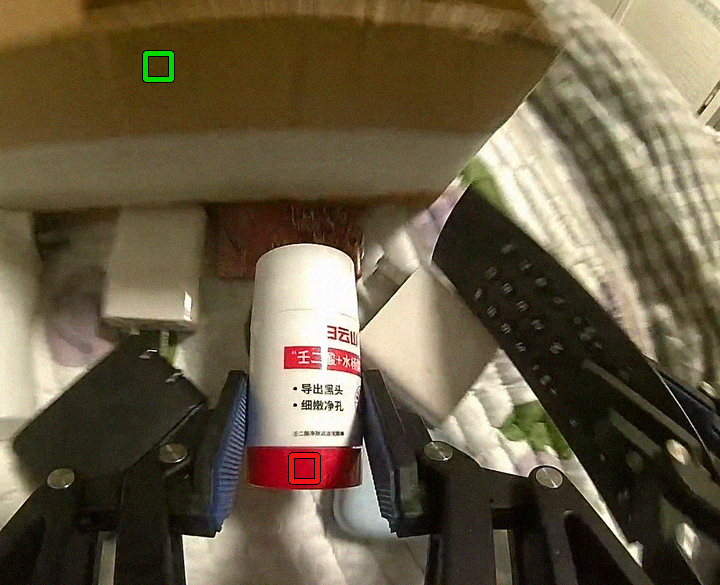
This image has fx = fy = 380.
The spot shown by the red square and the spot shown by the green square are 4.5 inches apart.
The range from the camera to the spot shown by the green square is 3.1 inches.
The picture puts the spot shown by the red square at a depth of 3.3 inches.
